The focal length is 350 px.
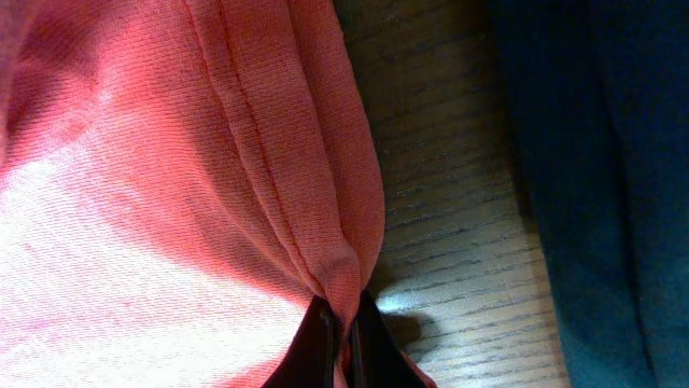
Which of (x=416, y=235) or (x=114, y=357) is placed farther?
(x=114, y=357)

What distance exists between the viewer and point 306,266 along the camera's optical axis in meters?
0.086

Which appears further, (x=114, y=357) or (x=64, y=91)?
(x=114, y=357)

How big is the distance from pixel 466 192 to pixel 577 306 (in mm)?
36

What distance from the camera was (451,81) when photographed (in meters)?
0.071

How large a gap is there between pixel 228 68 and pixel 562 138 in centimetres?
7.0

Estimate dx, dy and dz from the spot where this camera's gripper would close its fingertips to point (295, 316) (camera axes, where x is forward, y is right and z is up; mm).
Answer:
(2, -12, 1)

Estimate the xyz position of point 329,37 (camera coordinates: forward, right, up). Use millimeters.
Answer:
(68, -2, 30)

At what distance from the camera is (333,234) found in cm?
8.2

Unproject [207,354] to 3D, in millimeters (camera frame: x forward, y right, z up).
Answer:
(106, -41, -49)

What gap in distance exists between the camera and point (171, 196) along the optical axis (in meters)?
0.083

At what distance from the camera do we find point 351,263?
85 millimetres

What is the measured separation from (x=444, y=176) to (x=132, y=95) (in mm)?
70

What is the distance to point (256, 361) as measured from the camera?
4.15 inches

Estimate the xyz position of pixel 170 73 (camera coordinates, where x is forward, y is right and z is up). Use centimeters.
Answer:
(7.1, -3.5, 2.4)

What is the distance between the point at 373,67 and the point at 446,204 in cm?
3.5

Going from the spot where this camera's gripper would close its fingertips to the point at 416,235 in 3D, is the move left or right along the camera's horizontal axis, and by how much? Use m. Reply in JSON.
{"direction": "right", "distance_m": 0.019}

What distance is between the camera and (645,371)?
9.2cm

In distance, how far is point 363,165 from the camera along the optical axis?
0.078 metres

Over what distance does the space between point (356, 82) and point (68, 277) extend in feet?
0.309

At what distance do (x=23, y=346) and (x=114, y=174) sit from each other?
0.073m

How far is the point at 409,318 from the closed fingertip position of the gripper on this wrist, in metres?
0.019

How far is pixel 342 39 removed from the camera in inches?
2.68

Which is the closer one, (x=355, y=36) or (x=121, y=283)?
(x=355, y=36)

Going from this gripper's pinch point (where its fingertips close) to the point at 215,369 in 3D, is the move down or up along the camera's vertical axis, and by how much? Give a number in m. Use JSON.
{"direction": "down", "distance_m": 0.020}
